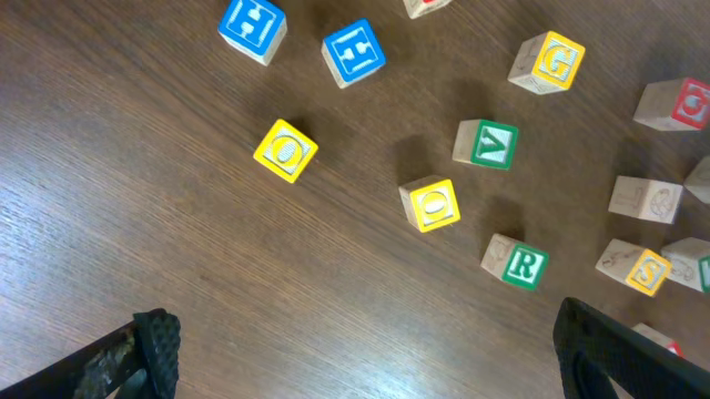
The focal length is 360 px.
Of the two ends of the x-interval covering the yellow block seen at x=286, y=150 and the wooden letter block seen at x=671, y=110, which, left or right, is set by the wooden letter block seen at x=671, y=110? Right
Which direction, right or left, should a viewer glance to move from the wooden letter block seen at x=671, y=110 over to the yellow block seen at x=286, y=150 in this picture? Left
